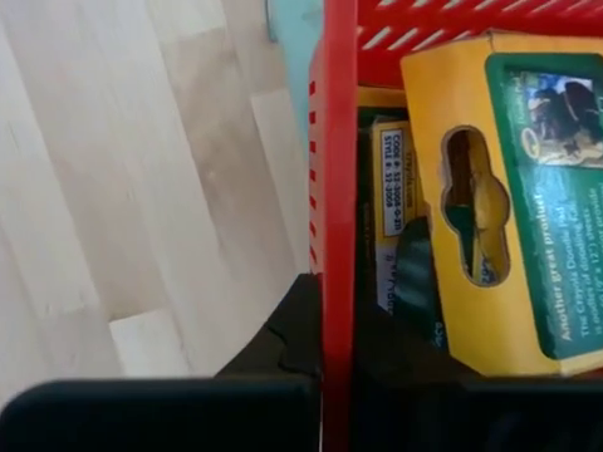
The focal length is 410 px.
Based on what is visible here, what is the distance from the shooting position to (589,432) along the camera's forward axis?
3.7 centimetres

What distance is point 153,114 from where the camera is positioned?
266 millimetres

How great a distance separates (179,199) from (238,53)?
10.4 cm

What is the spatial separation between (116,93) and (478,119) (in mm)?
234

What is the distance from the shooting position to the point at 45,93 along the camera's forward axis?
0.259 meters

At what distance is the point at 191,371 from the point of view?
29.2 centimetres

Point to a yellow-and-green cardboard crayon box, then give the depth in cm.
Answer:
(539, 188), 11.2 cm

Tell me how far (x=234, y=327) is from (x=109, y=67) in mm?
194

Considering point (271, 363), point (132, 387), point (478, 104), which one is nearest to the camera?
point (132, 387)

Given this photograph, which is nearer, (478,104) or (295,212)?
(478,104)

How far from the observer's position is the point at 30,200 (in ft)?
0.877

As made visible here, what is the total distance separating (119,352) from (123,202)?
0.108m

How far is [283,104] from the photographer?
0.888ft

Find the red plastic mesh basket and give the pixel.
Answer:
(413,25)

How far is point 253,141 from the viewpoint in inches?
10.72

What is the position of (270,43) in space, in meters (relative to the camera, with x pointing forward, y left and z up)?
(0.264, 0.020, 0.119)

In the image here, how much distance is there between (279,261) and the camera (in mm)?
285

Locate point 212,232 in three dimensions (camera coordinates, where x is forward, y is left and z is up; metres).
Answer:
(0.279, 0.061, -0.005)

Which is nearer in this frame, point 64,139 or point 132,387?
point 132,387
